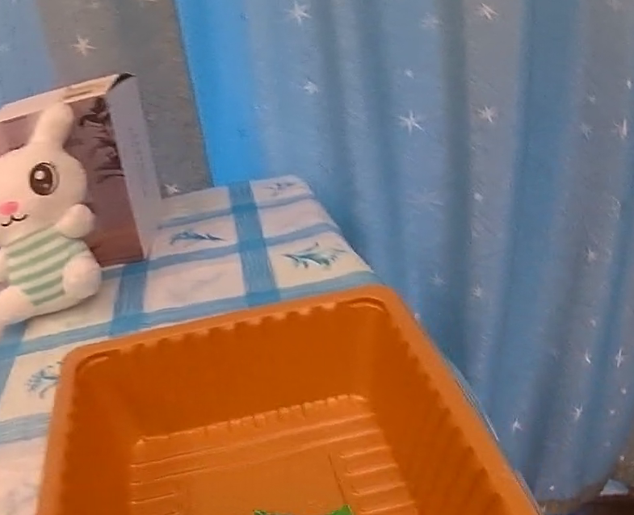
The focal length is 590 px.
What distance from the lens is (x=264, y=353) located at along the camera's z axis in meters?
0.37

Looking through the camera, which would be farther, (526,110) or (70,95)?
(526,110)

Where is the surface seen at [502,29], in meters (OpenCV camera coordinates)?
(0.212, -0.274, 0.649)

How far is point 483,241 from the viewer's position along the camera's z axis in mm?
780

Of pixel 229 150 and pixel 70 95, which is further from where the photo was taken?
pixel 229 150

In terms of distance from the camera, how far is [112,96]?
1.801 feet

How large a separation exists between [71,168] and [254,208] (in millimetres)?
243

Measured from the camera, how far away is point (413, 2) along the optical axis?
2.237 feet

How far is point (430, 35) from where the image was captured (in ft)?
2.29

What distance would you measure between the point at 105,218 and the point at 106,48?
25.1 cm

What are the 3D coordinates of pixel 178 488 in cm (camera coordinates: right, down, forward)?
(-8.0, 13.2, 32.5)

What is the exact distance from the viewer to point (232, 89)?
0.77 meters

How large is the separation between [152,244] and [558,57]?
0.54 m

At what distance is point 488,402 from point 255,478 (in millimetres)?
682

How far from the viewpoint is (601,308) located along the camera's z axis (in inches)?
33.86

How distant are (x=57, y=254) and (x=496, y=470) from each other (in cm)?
41.1

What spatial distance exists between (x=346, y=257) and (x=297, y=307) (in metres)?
0.18

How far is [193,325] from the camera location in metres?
0.37

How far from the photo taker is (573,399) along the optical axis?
3.087 feet

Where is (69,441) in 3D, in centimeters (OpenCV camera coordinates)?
(-12.9, 9.1, 28.4)

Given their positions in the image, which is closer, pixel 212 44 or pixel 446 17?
pixel 446 17

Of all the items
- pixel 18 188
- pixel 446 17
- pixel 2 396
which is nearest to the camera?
pixel 2 396

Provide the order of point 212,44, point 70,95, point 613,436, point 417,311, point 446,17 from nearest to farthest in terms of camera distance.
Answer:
point 70,95 < point 446,17 < point 212,44 < point 417,311 < point 613,436
